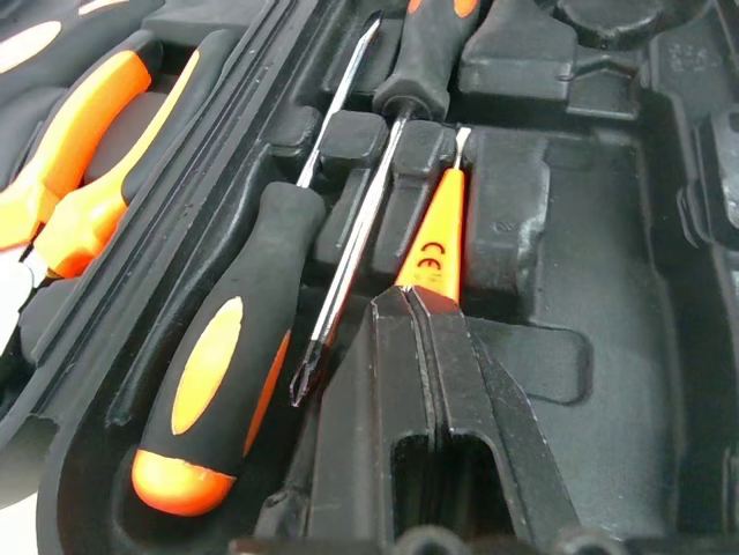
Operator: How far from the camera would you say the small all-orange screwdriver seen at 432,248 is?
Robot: Maybe 4.4in.
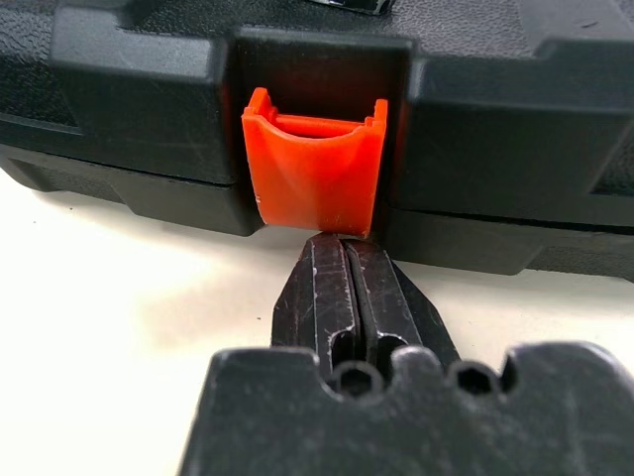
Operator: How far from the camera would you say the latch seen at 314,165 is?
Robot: Maybe 2.6in.
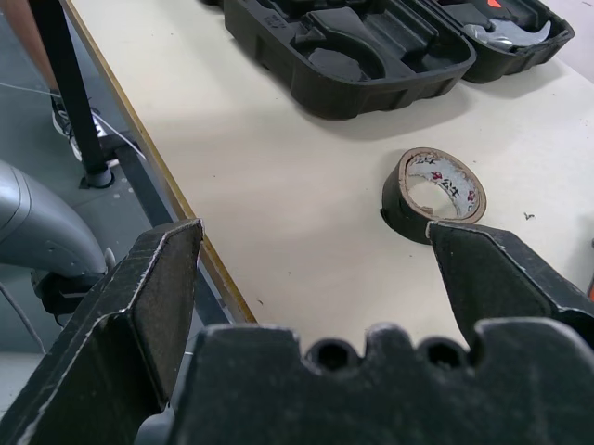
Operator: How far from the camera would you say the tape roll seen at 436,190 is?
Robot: Maybe 7.5in.
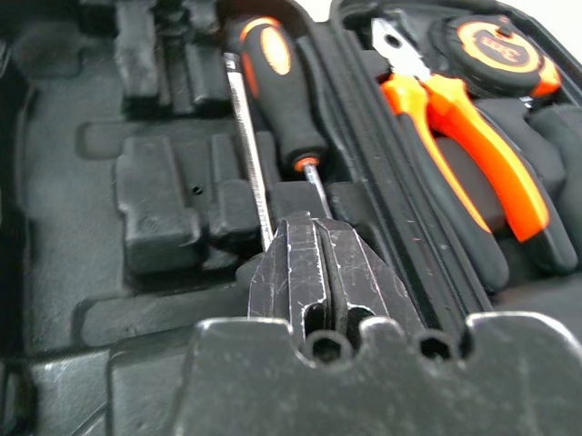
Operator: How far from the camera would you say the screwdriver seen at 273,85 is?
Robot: Maybe 5.8in.
